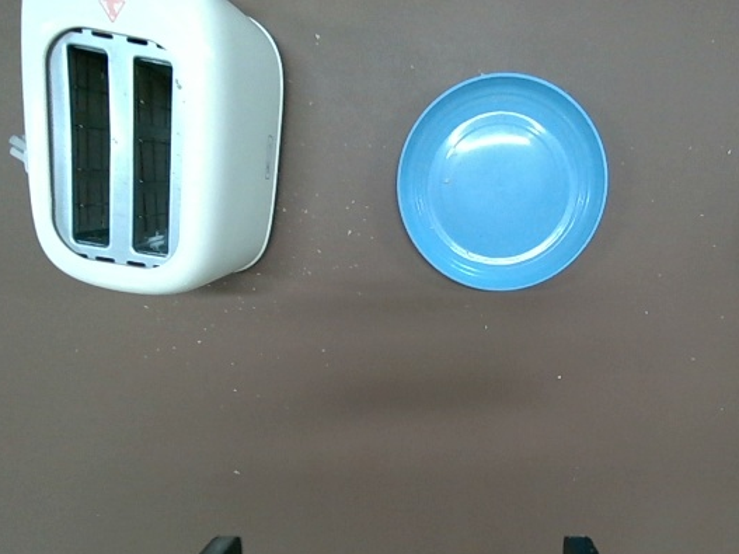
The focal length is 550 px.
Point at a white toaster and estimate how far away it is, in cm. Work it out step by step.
Pixel: (156, 97)
Endpoints: (25, 134), (278, 154)
Span in pixels = √((278 - 25)² + (154 - 134)²) = 254 px
Actual span ≈ 18.8 cm
Depth = focal length × actual span / span in pixels = 550 × 18.8 / 254 = 40.7 cm
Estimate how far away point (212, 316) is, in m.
0.566
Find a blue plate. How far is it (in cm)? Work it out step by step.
Pixel: (501, 171)
Endpoints: (426, 258), (578, 106)
Span in pixels = √((578 - 426)² + (258 - 106)²) = 215 px
Actual span ≈ 19.6 cm
Depth = focal length × actual span / span in pixels = 550 × 19.6 / 215 = 50.1 cm
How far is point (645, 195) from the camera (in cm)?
54.0
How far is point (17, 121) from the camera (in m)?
0.507
